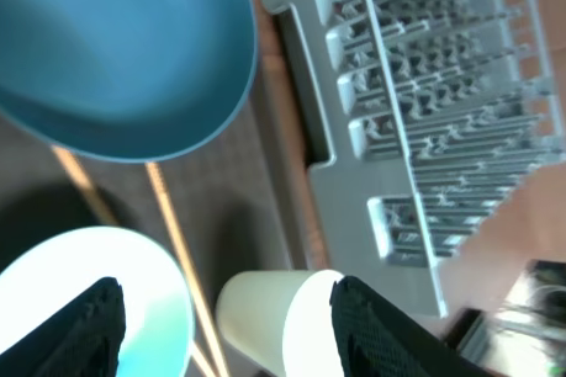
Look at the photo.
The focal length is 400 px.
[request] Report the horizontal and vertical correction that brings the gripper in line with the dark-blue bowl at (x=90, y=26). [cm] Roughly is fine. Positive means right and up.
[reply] -9, 3
